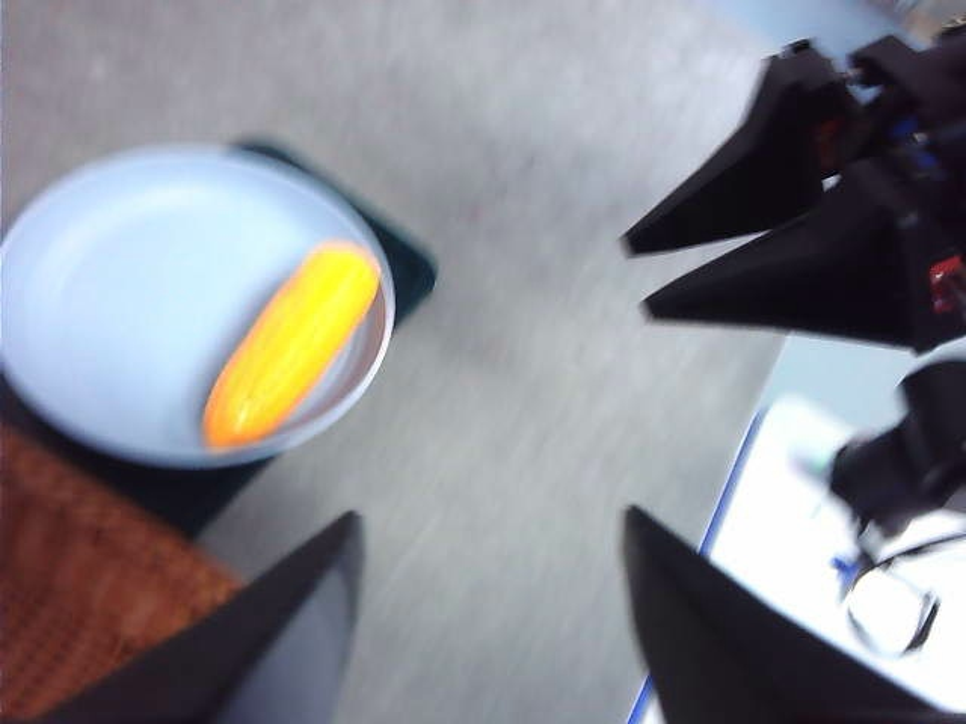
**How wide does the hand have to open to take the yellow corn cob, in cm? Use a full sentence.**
The yellow corn cob measures 4.6 centimetres across.

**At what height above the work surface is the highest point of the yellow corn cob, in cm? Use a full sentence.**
Measured up from the work surface, the highest point of the yellow corn cob is at 4.1 centimetres.

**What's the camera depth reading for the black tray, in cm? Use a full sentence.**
Along the camera's viewing axis, the black tray is 34.9 centimetres out.

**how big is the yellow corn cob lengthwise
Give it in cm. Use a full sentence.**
At its longest, the yellow corn cob measures roughly 13.9 centimetres.

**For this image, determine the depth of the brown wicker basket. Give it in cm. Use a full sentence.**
The brown wicker basket lies at roughly 29.1 centimetres from the camera.

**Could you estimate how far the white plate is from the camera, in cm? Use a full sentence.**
From the lens, the white plate is about 39.8 centimetres away.

